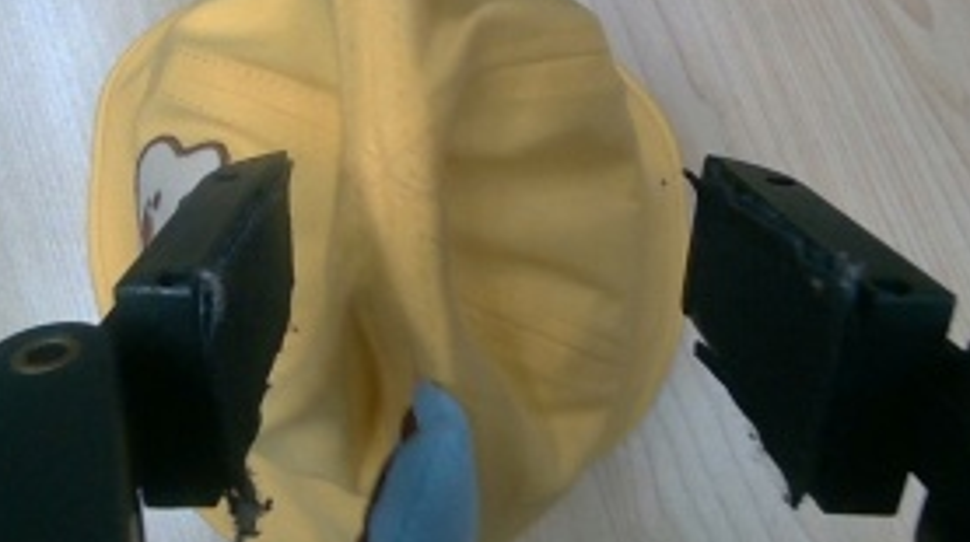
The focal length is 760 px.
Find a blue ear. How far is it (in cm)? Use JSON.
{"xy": [418, 540], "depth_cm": 11.0}
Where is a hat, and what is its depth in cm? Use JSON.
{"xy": [492, 225], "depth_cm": 16.2}
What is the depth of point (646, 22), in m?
0.272
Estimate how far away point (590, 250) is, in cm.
18.0
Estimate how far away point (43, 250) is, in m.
0.245
